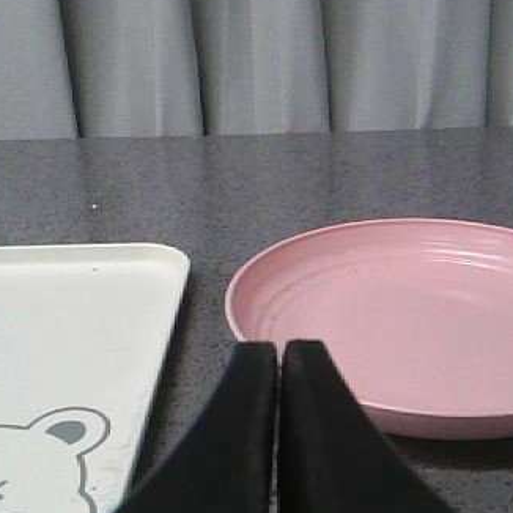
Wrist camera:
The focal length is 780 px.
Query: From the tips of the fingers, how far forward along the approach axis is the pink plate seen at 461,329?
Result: 239 mm
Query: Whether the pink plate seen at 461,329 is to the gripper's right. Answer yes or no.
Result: Yes
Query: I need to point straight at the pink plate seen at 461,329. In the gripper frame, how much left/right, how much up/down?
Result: 93 mm right, 128 mm down
